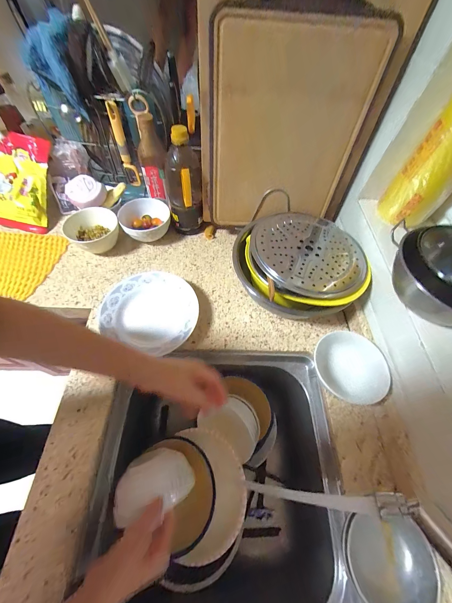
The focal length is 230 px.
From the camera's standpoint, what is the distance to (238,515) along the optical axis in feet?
1.388

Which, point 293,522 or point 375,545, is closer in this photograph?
point 375,545

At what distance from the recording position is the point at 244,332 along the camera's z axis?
51.7 cm

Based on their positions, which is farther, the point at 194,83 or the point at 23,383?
the point at 23,383

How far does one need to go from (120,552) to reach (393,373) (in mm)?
507

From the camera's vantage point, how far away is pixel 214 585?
1.369 feet

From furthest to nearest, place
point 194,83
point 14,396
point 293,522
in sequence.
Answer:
point 14,396 > point 194,83 > point 293,522

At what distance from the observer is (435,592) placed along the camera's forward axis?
30.4 centimetres

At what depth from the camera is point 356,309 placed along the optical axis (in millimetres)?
516

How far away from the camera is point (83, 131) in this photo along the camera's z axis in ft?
1.943

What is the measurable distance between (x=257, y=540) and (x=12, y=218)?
0.977 m

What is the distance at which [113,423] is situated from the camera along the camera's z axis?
1.353ft

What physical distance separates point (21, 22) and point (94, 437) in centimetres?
91.4

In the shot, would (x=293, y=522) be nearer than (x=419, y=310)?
No

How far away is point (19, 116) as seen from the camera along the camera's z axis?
0.586 meters

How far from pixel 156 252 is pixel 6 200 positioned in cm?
39.9

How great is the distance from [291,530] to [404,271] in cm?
57.4

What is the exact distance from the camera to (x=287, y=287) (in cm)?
44.4

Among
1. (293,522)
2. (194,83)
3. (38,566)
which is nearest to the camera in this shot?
(38,566)

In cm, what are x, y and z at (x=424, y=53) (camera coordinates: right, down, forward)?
(34.7, -43.3, 40.5)

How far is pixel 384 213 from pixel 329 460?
0.510m

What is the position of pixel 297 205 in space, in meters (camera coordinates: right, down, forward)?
(0.186, -0.250, 0.603)

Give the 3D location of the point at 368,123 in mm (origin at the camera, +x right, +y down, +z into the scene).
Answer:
(284, -354, 461)
